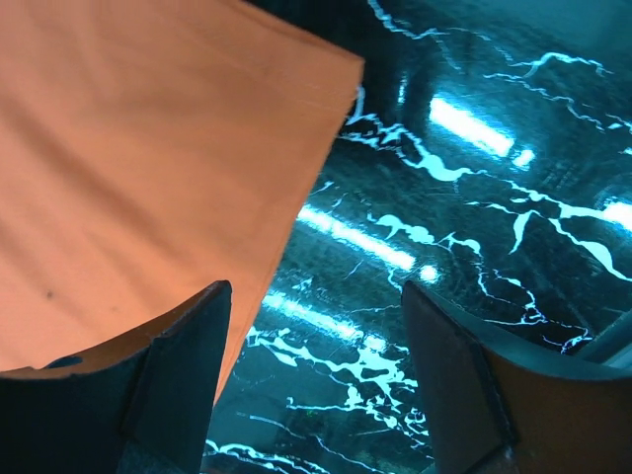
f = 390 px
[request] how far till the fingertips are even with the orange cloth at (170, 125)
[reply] 6.6 centimeters.
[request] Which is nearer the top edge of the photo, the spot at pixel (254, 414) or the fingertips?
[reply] The fingertips.
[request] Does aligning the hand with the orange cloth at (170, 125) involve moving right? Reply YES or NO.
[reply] NO.
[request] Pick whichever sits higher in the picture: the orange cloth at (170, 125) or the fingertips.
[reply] The orange cloth at (170, 125).
